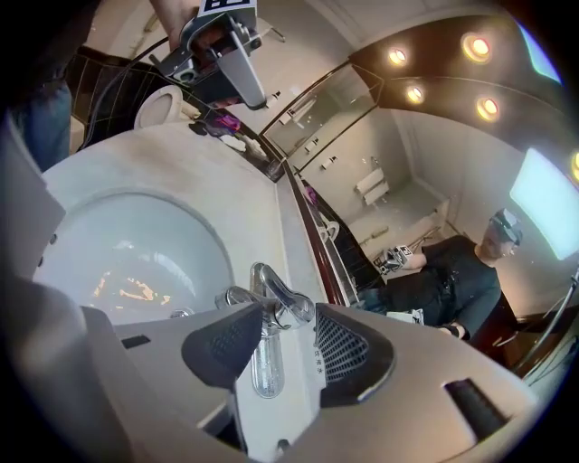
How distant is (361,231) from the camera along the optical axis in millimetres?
1746

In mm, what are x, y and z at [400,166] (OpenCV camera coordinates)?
(1356, -835, 1334)

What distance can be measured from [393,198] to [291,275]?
1913 millimetres

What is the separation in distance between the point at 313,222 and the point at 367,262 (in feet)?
5.430

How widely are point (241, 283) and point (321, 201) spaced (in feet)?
4.920

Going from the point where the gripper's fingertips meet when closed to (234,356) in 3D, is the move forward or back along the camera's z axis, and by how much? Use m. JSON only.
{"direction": "back", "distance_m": 0.038}

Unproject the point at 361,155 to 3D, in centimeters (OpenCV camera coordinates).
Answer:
(74.5, -83.7, 124.2)

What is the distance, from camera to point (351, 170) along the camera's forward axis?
1349 mm

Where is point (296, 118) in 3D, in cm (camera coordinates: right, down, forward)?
(4.8, -106.2, 104.4)

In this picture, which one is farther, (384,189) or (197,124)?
(384,189)

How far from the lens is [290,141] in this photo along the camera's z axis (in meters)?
1.173

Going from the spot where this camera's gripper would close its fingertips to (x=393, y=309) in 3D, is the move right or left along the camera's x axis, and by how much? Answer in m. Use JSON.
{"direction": "right", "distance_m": 0.556}

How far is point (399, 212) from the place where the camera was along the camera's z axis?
1.461m

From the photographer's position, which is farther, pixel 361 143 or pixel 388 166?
pixel 388 166

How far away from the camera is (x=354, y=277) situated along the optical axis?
1.936 metres

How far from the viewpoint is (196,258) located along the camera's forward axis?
0.216 metres

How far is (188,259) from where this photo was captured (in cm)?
20.2

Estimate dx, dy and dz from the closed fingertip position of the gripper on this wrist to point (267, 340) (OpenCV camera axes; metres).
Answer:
(-0.036, 0.139, 0.102)

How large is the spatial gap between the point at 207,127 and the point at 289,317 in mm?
895

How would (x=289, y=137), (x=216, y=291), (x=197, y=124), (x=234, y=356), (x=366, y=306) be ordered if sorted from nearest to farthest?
(x=234, y=356)
(x=216, y=291)
(x=197, y=124)
(x=366, y=306)
(x=289, y=137)

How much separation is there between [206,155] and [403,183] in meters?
2.144

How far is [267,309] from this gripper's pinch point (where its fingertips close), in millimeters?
101

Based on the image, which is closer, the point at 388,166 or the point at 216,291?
the point at 216,291

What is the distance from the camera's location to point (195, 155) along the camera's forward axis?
0.375 metres

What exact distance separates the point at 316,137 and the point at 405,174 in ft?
4.232

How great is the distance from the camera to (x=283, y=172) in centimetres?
82.7

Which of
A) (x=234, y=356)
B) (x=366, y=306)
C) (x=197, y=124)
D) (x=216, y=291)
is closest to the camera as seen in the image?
(x=234, y=356)
